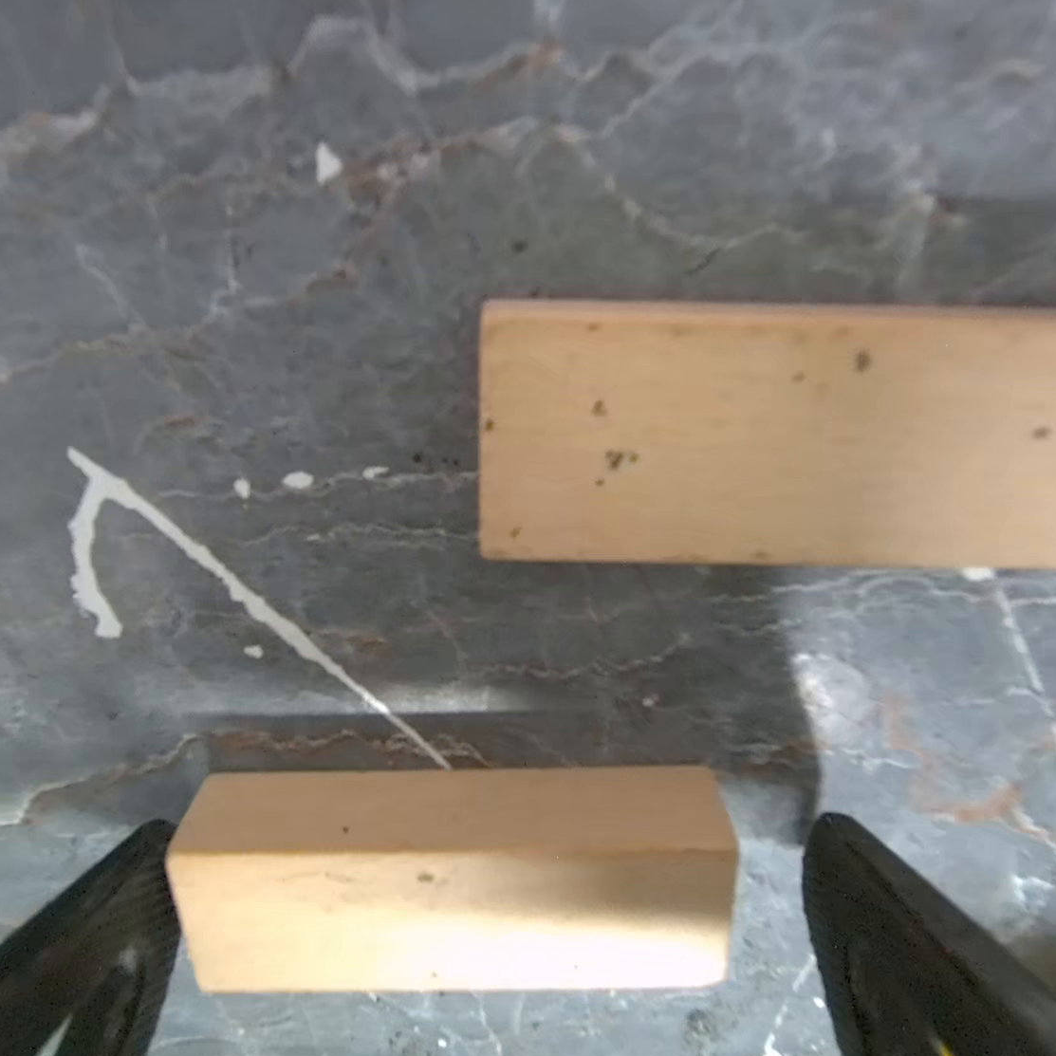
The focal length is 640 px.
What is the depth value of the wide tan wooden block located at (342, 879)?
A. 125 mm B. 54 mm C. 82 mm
C
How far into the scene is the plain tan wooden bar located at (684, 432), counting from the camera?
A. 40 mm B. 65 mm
B
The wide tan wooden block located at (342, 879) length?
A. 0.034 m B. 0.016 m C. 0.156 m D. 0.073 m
D
